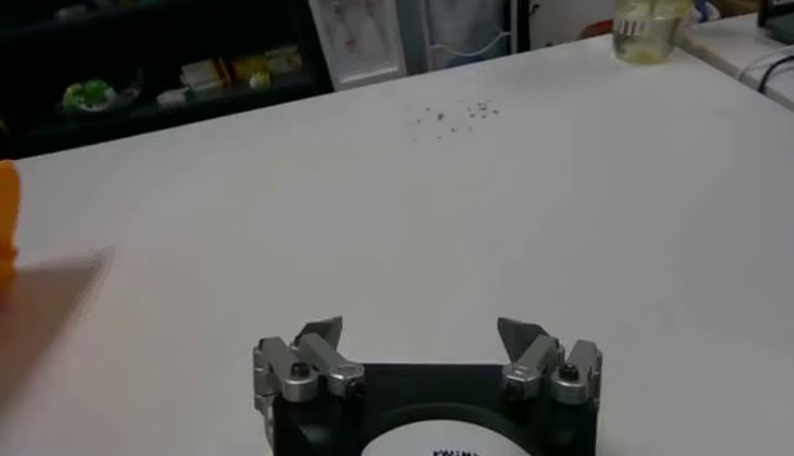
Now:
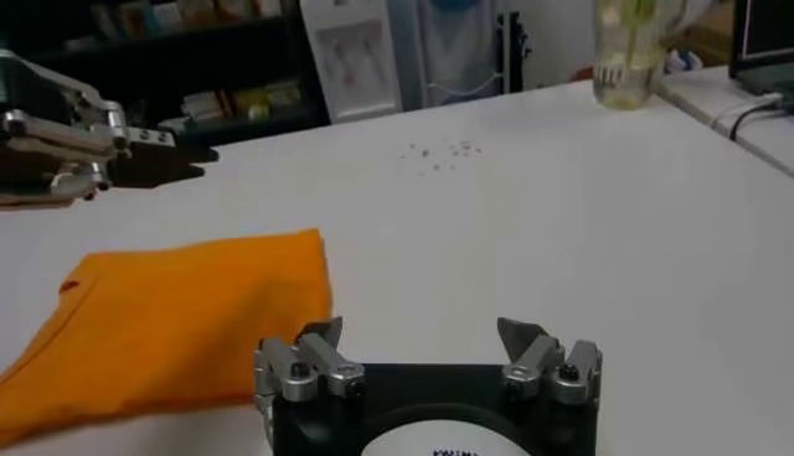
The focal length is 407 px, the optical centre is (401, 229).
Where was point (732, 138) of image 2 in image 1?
[761, 90]
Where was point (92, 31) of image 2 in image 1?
[83, 1]
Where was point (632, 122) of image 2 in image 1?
[653, 77]
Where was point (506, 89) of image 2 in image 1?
[514, 49]
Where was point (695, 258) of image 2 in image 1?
[723, 215]
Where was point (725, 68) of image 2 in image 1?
[753, 16]
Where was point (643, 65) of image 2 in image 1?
[667, 15]
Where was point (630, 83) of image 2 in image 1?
[653, 36]
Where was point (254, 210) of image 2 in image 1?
[270, 179]
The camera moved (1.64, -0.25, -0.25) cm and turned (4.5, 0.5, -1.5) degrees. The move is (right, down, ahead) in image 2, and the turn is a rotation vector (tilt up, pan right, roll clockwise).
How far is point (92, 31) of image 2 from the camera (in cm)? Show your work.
In image 1: (83, 1)
Lens distortion: small
Corrected for the turn = (83, 1) rotated by (-4.5, -0.5, 1.5) degrees = (96, 32)
Parallax in x = 96 - 92 = 4 px, too small to triangulate
Depth by eye ≈ 174.8 cm
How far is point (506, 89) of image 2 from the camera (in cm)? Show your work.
In image 1: (514, 49)
Lens distortion: small
Corrected for the turn = (514, 49) rotated by (-4.5, -0.5, 1.5) degrees = (511, 89)
Parallax in x = 511 - 506 = 5 px, too small to triangulate
Depth by eye ≈ 163.6 cm
